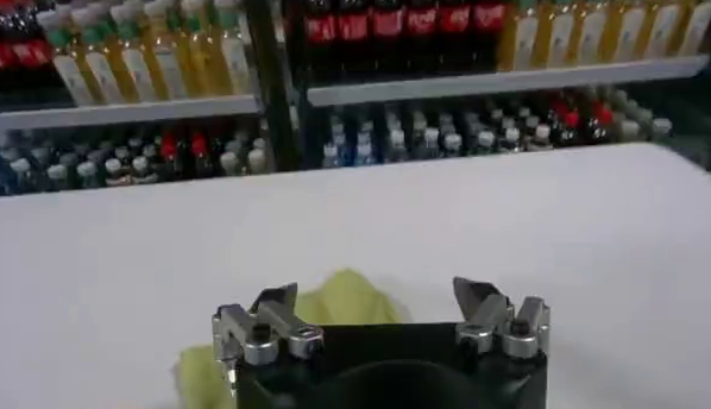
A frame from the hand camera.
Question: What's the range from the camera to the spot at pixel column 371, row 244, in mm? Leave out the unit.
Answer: 318

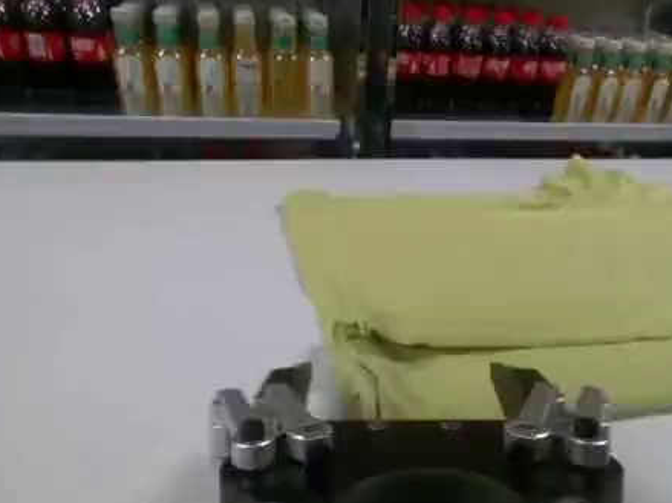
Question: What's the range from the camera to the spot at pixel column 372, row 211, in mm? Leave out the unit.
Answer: 453

